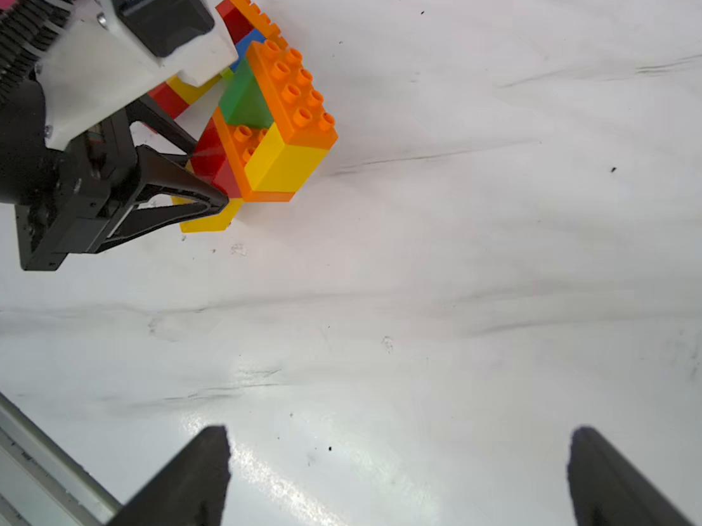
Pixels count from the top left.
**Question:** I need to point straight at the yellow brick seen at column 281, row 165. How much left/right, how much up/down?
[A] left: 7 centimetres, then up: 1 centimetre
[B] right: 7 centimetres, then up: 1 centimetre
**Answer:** A

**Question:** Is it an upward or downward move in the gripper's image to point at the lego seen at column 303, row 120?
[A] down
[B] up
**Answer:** B

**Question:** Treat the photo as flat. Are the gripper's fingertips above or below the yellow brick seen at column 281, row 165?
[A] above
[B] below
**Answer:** B

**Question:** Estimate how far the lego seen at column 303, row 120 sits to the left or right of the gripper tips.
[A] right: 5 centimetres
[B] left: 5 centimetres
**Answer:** B

